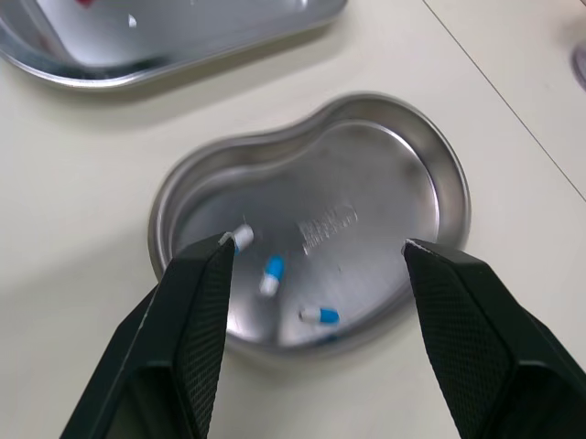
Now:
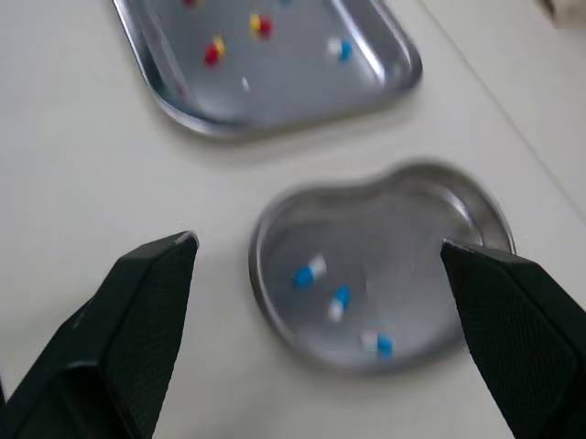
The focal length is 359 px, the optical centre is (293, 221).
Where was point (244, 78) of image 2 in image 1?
[130, 15]
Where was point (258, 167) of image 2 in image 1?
[157, 124]
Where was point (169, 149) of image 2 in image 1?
[33, 112]
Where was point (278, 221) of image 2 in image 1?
[185, 188]
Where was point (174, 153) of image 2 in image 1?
[40, 116]
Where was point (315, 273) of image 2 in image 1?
[240, 243]
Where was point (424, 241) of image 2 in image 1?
[367, 191]
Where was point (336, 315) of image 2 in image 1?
[269, 291]
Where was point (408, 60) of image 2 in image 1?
out of view
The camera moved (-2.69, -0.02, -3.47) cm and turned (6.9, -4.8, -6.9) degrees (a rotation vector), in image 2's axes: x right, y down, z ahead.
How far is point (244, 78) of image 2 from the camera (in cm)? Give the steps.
Match in image 1: (130, 15)
Lens distortion: small
Corrected for the turn = (130, 15) rotated by (-6.9, 4.8, 6.9) degrees = (194, 60)
Parallax in x = 194 − 244 = -50 px
Pixels from centre = 194 − 293 = -99 px
Depth = (focal length × move right − pixels from centre × move ahead) ÷ parallax = (359 × (-2.69) − (-99) × (-3.47)) ÷ (-50) = (-965.71 − 343.53) ÷ (-50) = -1309.24 ÷ (-50) = 26.2 cm
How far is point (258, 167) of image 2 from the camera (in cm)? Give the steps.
Match in image 1: (157, 124)
Lens distortion: small
Corrected for the turn = (157, 124) rotated by (-6.9, 4.8, 6.9) degrees = (203, 158)
Parallax in x = 203 − 258 = -55 px
Pixels from centre = 203 − 293 = -90 px
Depth = (focal length × move right − pixels from centre × move ahead) ÷ parallax = (359 × (-2.69) − (-90) × (-3.47)) ÷ (-55) = (-965.71 − 312.3) ÷ (-55) = -1278.01 ÷ (-55) = 23.2 cm
